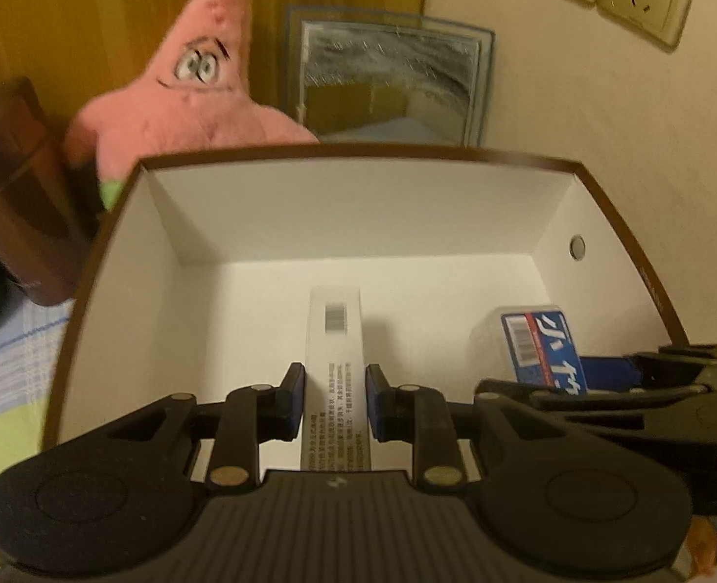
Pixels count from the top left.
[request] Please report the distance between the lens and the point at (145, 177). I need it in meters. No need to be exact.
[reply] It's 0.21 meters away.
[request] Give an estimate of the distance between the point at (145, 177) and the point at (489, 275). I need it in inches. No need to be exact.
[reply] Around 12 inches.
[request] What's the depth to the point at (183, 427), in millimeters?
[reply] I'd estimate 75 millimeters.
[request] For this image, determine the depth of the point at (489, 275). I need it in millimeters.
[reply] Somewhere near 319 millimeters.
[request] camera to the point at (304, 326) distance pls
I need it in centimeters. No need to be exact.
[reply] 27 centimeters from the camera.
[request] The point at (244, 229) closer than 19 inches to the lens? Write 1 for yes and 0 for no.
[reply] 1
